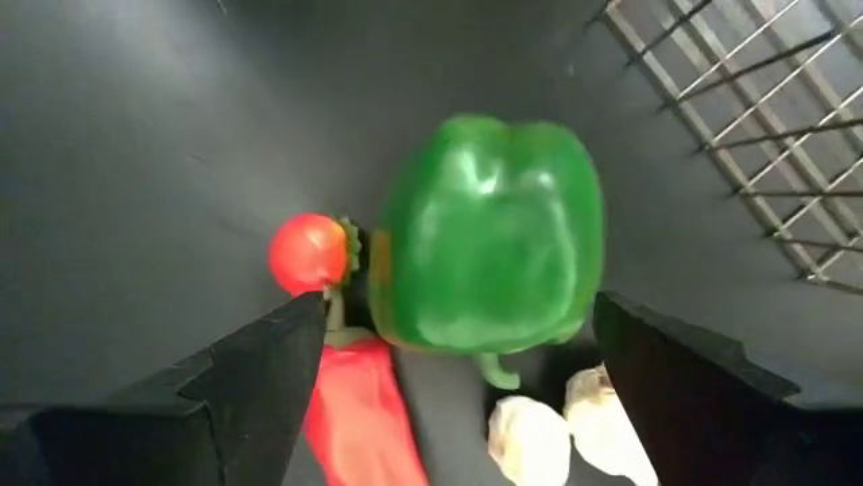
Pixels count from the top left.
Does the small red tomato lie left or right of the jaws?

left

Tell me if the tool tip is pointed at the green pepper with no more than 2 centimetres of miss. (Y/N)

Y

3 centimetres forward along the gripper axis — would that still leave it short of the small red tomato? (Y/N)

Y

